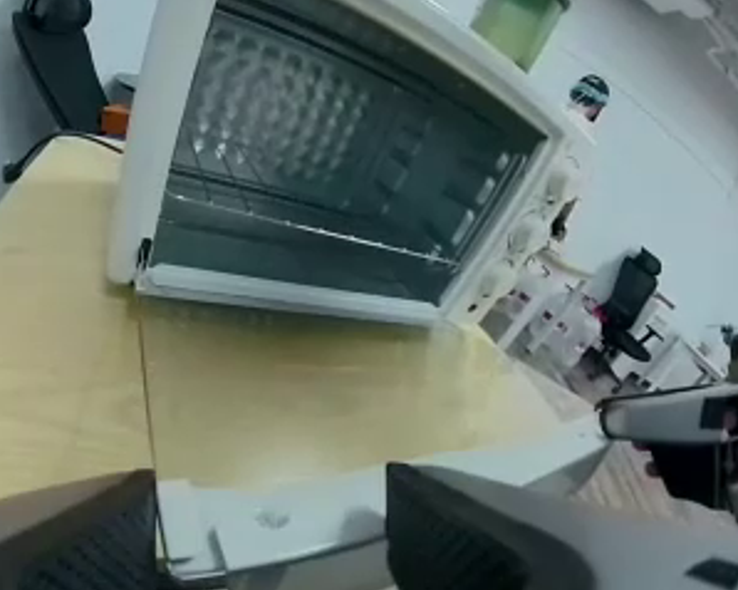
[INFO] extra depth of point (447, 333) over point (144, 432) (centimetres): 29.5
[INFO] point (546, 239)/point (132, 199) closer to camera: point (132, 199)
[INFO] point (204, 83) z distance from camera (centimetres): 37.5
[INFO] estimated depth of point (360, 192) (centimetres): 55.0
